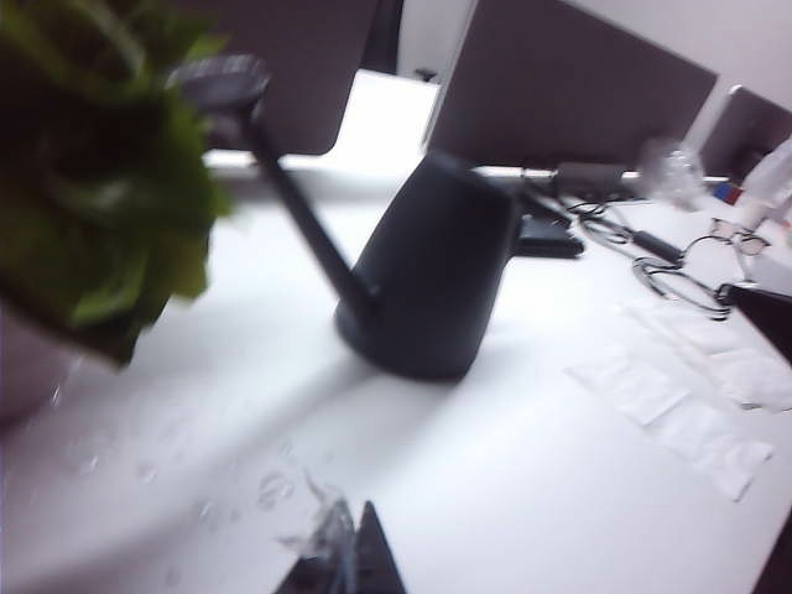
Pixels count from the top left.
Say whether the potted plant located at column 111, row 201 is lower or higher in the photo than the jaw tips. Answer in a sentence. The potted plant located at column 111, row 201 is higher in the photo.
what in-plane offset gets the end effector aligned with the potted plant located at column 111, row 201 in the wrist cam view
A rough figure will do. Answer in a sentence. For the TCP to aim directly at the potted plant located at column 111, row 201, the required in-plane correction is 3 inches left and 1 inch up.
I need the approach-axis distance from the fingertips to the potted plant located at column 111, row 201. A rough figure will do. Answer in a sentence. Measured along the approach axis, the fingertips are short of the potted plant located at column 111, row 201 by 4 inches.
